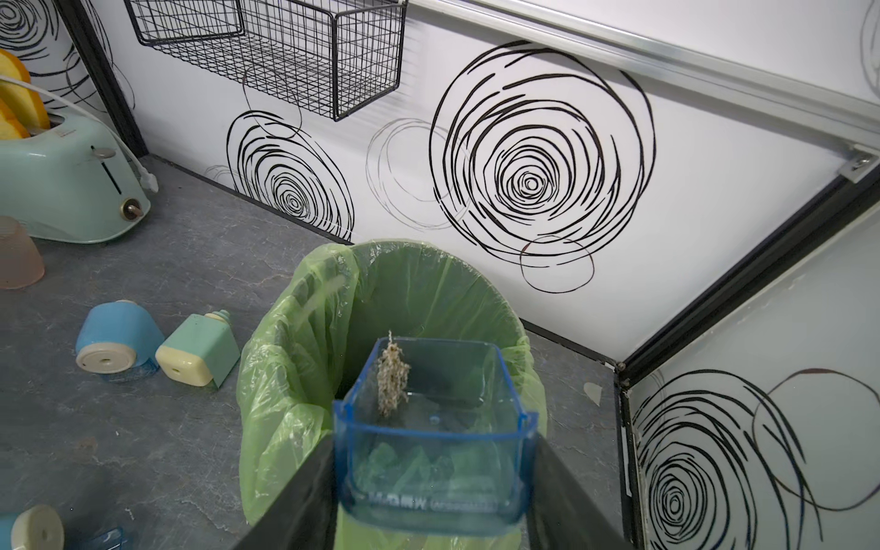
Compared with the fingertips, the green bag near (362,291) sits off to the side by 0.070 metres to the left.
The remaining forward travel before the fingers are even with the green bag is 0.201 metres.
